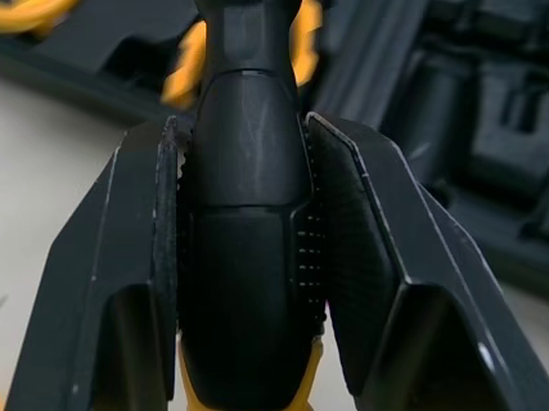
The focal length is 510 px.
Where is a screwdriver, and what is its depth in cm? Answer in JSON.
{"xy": [250, 296], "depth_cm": 7.1}
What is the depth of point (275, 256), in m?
0.072
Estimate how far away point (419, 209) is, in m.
0.063
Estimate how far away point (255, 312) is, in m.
0.070
